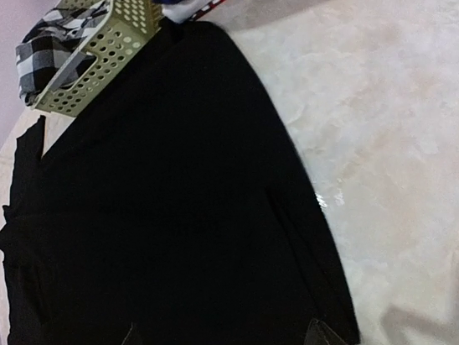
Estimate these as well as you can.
Is the gripper located right or left of the black cloth near x=170, y=216 in the camera view?
right
Would the basket near x=129, y=25 be close enough for the gripper if its fingertips can move just 500 mm? Return a boolean.
true
Up or down: where is the basket near x=129, y=25 in the image relative to the black cloth near x=170, y=216?
up
